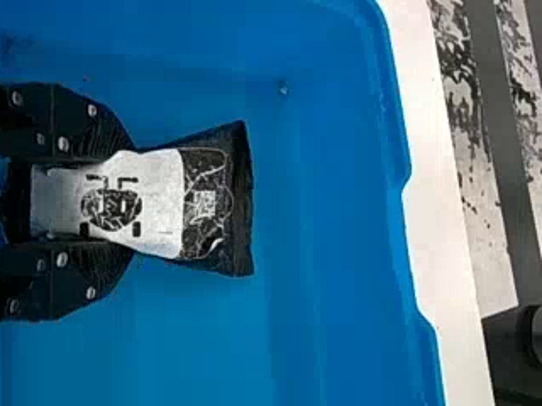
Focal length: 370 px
Checking point <205, 66> against point <534, 178>, the one with less depth is point <205, 66>.
The Euclidean distance from point <322, 164> to point <205, 66> measures 106 mm.
From the viewpoint of this photo, point <212, 359> is 225 mm away.
Relative to the camera, point <400, 56> is deeper than point <114, 82> by 143 mm.
Point <536, 384> has a depth from the camera of 1846 mm.
The depth of point <322, 164> is 256 mm.
